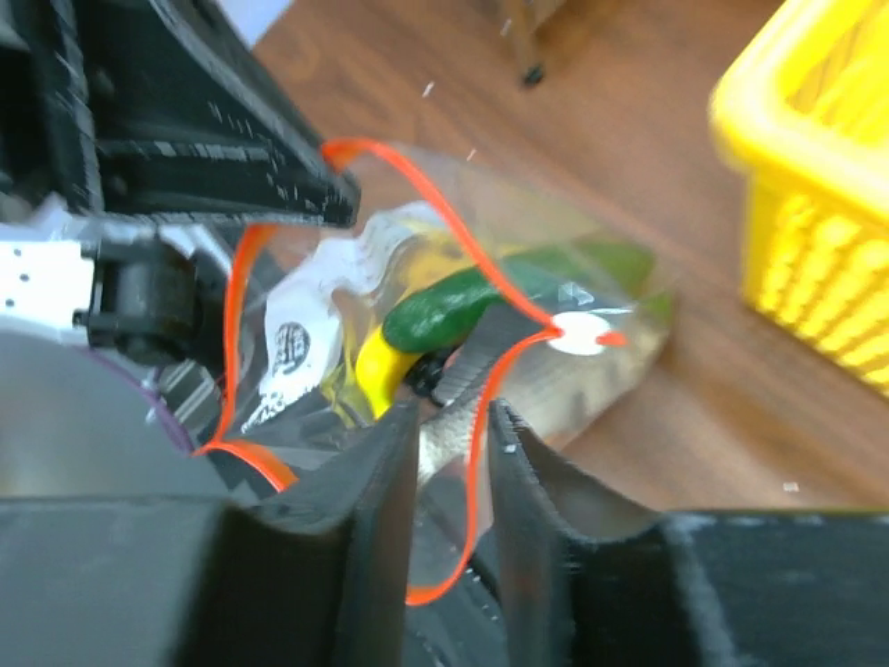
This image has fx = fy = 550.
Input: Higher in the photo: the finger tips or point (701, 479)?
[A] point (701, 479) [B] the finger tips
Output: [B]
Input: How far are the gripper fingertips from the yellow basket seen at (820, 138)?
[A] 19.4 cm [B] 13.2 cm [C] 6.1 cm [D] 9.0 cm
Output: [B]
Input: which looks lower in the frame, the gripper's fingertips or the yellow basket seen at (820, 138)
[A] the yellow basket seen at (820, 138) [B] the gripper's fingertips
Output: [B]
